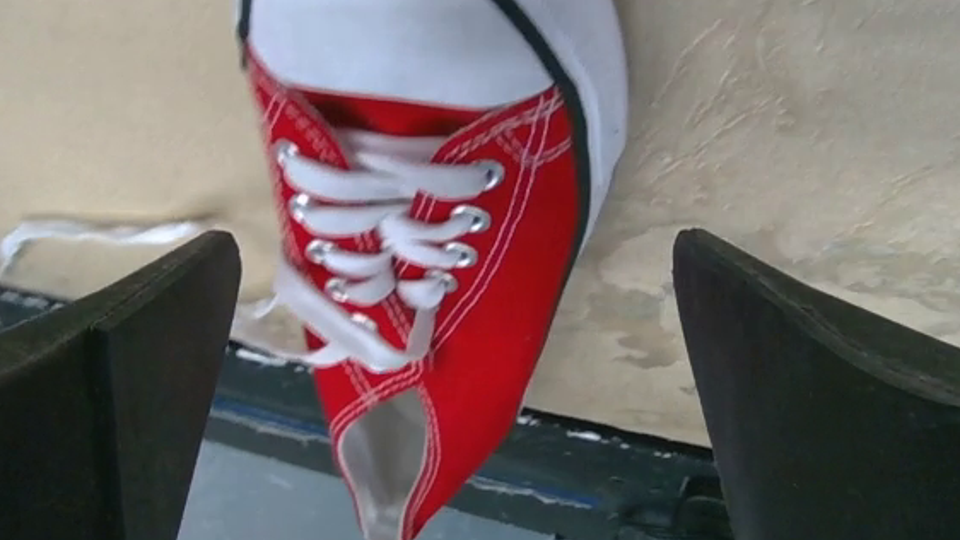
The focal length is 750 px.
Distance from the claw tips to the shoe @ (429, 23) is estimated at 0.04 meters.
